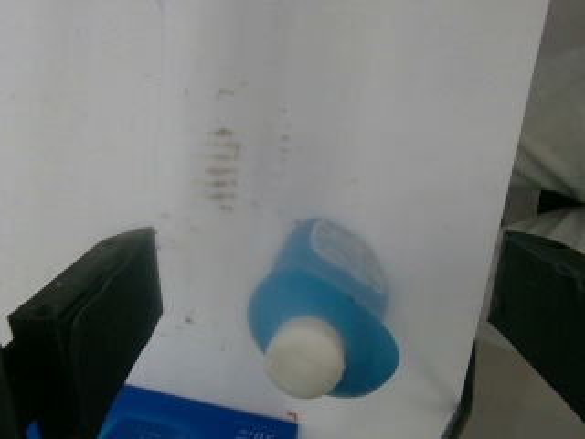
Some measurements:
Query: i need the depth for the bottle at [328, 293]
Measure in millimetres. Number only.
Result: 188
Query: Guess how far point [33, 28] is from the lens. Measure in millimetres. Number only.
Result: 354
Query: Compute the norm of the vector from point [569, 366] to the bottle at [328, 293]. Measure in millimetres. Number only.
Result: 118
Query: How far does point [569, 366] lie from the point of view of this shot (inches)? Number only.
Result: 3.0
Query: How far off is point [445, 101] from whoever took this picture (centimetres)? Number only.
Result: 31.1
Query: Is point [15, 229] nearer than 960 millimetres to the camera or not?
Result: yes
